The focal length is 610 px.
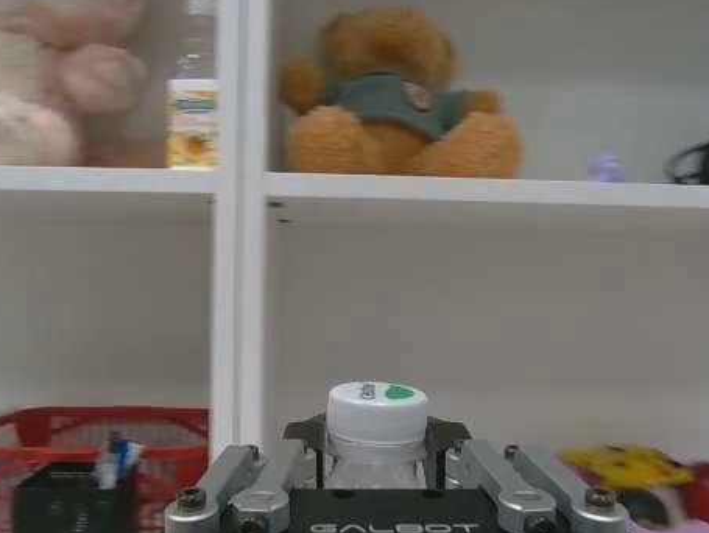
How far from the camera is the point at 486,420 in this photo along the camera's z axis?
70.4cm

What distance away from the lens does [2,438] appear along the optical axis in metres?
0.610

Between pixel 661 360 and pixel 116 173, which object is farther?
pixel 661 360

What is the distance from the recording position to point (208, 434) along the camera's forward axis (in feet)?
2.198

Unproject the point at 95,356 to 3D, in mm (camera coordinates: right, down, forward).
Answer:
(-295, 102, 683)

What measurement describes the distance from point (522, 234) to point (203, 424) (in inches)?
16.58

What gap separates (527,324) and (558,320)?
37mm

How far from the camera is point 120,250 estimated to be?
68.9 centimetres

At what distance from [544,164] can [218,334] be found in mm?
448

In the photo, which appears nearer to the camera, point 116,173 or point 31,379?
point 116,173

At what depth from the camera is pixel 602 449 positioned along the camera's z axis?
0.691 metres

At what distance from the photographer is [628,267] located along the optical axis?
713 mm

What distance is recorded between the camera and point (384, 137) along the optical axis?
0.570m

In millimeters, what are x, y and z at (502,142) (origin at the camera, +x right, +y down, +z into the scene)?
(121, -102, 508)

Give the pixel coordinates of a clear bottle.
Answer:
(377, 440)

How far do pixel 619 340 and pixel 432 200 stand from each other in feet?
1.213

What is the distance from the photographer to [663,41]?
0.729m

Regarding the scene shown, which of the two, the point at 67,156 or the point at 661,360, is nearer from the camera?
the point at 67,156
